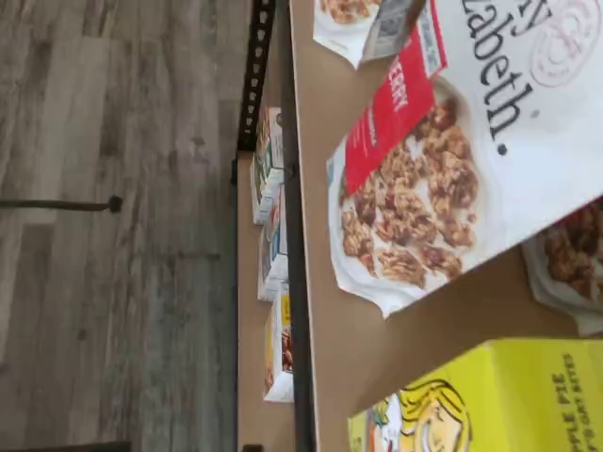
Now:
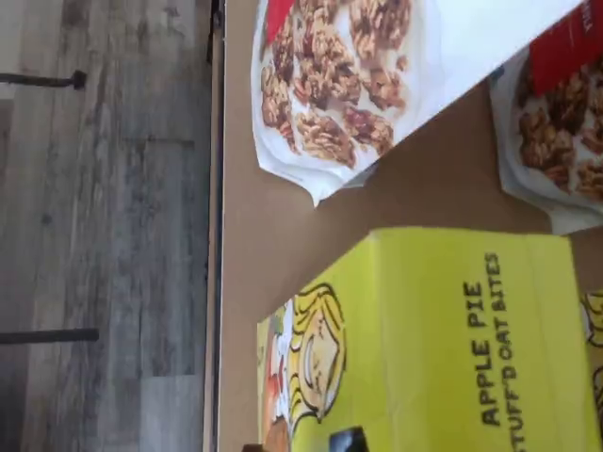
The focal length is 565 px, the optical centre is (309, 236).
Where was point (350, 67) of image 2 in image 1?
[428, 218]
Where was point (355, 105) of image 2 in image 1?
[431, 244]
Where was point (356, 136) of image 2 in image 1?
[429, 265]
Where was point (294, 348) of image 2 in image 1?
[406, 433]
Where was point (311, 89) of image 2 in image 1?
[393, 232]
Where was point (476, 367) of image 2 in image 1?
[567, 430]
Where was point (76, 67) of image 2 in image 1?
[113, 192]
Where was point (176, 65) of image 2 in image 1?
[203, 187]
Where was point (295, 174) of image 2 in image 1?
[369, 293]
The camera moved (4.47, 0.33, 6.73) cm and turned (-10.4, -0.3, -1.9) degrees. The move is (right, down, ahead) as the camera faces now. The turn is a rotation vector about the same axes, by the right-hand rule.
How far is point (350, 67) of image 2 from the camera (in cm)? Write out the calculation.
Match in image 1: (428, 218)
Lens distortion: small
Corrected for the turn = (428, 218) rotated by (10.4, 0.3, 1.9) degrees = (436, 118)
Disparity in x = 436 - 350 = 86 px
Pixels from centre = 436 - 309 = 127 px
Depth = (focal length * move right - pixels from centre * move ahead) / disparity = (565 * 4.47 - 127 * 6.73) / 86 = (2525.55 - 854.71) / 86 = 1670.84 / 86 = 19.4 cm
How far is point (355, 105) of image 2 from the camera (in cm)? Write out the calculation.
Match in image 1: (431, 244)
Lens distortion: small
Corrected for the turn = (431, 244) rotated by (10.4, 0.3, 1.9) degrees = (437, 145)
Disparity in x = 437 - 355 = 82 px
Pixels from centre = 437 - 309 = 128 px
Depth = (focal length * move right - pixels from centre * move ahead) / disparity = (565 * 4.47 - 128 * 6.73) / 82 = (2525.55 - 861.44) / 82 = 1664.11 / 82 = 20.3 cm
